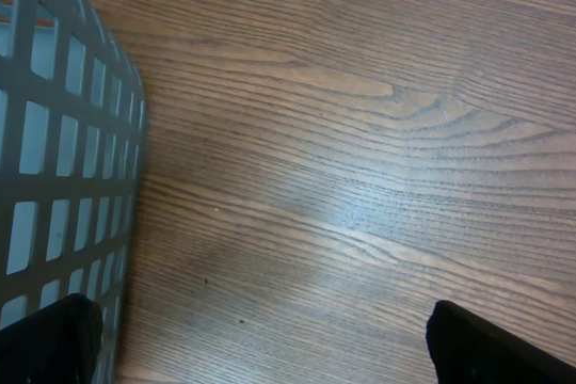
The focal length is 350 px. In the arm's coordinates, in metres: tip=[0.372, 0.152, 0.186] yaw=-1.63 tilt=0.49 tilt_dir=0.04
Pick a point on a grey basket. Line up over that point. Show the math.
Grey basket: at (6, 128)
Where the gripper would land: (271, 240)
Gap right in the image ≈ -0.083 m
Gap up in the image ≈ 0.054 m
Image right, in the arm's axes = (cos(yaw), sin(yaw)) = (cos(-1.63), sin(-1.63)) = (-0.059, -0.998)
Image up, in the arm's axes = (-sin(yaw), cos(yaw)) = (0.998, -0.059)
Move = gap right × image right + gap up × image up = -0.083 × (-0.059, -0.998) + 0.054 × (0.998, -0.059) = (0.059, 0.080) m
Target = tip + move = (0.372, 0.152) + (0.059, 0.080) = (0.431, 0.232) m
Distance to move = √(0.059² + 0.080²) = 0.099 m
Already lined up (within 0.02 m)? 0.099 ≥ 0.02, so no
